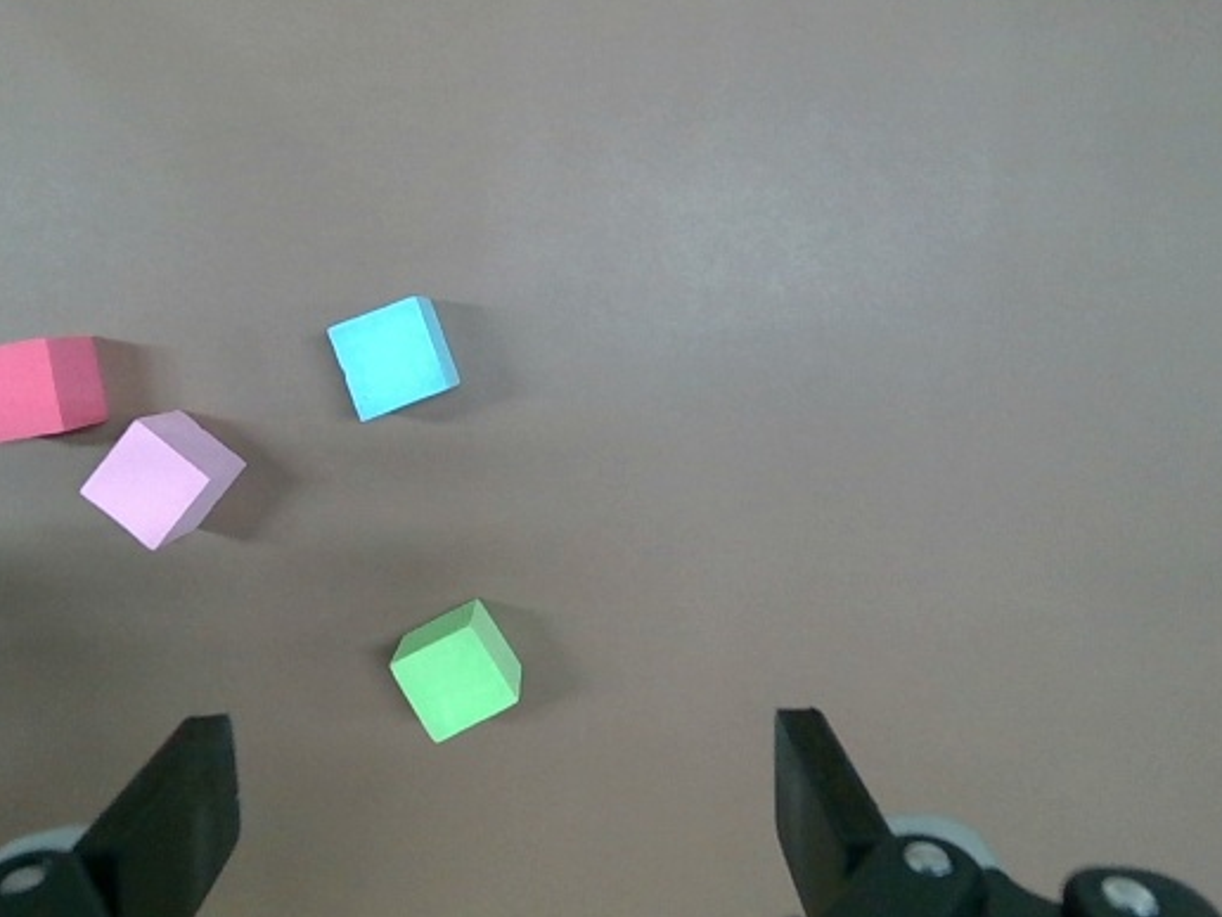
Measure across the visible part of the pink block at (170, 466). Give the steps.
Real size ~ 7.7 cm
Edges: (123, 527), (201, 429)
Size in pixels = sqrt((201 - 123)**2 + (527 - 429)**2) = 125 px
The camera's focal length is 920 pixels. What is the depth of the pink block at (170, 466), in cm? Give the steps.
Depth = focal length * real size / size in pixels = 920 * 7.7 / 125 = 56.7 cm
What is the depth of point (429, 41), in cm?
60.4
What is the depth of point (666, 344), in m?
0.62
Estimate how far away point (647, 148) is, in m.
0.61
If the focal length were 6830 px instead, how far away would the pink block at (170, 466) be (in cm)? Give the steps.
Depth = focal length * real size / size in pixels = 6830 * 7.7 / 125 = 420.7 cm
